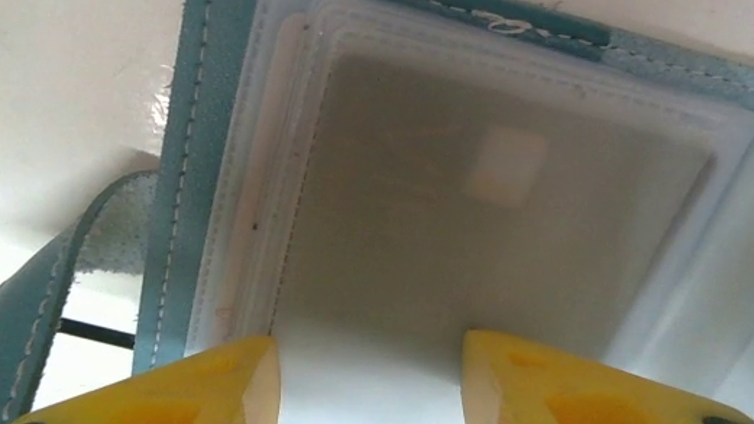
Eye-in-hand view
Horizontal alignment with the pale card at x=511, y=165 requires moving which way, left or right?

right

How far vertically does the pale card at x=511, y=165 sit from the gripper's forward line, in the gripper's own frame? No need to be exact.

up: 3cm

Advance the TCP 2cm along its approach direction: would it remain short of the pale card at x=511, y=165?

no

